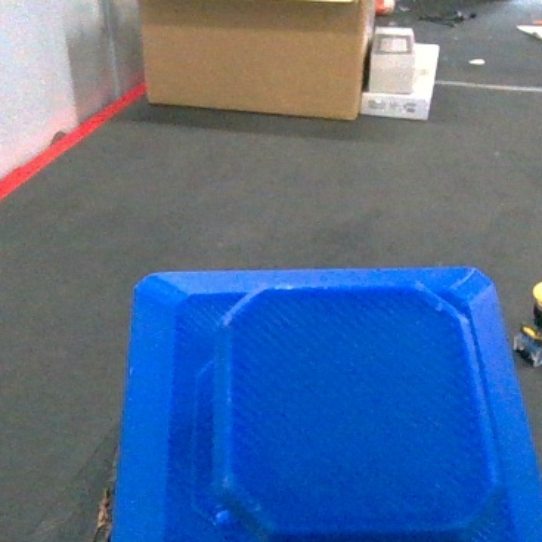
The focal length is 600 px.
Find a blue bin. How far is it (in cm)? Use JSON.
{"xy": [330, 467], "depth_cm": 6.3}
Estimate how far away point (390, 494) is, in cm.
6.3
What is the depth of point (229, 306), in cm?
6.8
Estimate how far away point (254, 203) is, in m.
0.919
